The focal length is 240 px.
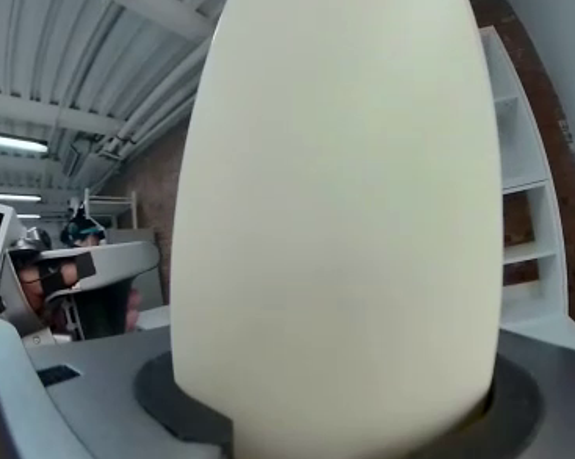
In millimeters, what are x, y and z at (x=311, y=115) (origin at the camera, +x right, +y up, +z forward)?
(5, 28, 54)

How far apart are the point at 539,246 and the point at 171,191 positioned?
2.842 m

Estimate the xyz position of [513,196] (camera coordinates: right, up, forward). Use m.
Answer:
(1.017, 0.110, 0.772)

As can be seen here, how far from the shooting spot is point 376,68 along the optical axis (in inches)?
1.92

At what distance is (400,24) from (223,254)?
81mm

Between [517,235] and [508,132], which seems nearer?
[508,132]

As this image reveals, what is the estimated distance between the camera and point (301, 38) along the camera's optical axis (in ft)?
0.180

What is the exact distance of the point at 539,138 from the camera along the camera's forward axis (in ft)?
1.614

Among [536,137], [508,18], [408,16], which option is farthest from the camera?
[508,18]

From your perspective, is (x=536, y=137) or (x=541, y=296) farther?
(x=541, y=296)

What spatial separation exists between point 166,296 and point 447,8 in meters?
2.958

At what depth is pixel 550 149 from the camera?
64.9 cm

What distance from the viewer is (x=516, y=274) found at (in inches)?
31.82

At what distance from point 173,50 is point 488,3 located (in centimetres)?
247.9

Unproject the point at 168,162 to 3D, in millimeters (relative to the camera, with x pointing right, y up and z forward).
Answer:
(-1311, 682, 2448)

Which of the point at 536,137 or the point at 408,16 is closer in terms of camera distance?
the point at 408,16

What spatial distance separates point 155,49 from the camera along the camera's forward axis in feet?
5.477

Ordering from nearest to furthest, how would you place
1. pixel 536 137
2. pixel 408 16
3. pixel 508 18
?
pixel 408 16 → pixel 536 137 → pixel 508 18

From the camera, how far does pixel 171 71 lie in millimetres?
1990

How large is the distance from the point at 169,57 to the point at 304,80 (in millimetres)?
2572

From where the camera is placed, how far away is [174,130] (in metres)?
2.394

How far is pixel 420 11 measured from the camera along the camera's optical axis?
44 mm

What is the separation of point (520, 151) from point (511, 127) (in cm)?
11.3
